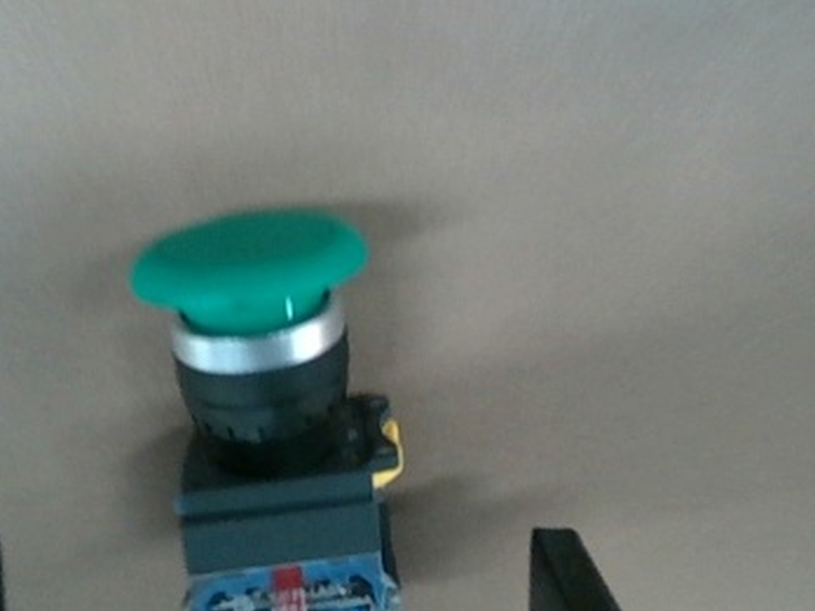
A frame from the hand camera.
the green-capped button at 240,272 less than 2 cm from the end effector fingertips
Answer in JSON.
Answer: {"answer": false}
